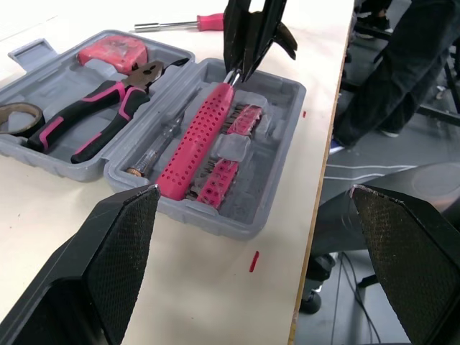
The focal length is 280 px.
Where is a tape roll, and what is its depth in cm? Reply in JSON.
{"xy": [18, 116], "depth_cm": 23.8}
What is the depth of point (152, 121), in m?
0.242
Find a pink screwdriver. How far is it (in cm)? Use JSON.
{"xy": [180, 24], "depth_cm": 40.7}
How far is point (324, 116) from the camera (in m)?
0.325
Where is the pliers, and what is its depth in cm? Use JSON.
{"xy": [77, 111], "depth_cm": 24.4}
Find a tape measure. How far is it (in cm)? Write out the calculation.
Pixel: (111, 54)
Edges: (86, 46), (147, 59)
Size in pixels = sqrt((147 - 86)^2 + (59 - 46)^2) = 62 px
True size: about 6.6 cm
Depth = focal length * true size / size in pixels = 280 * 6.6 / 62 = 29.8 cm
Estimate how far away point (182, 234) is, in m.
0.196
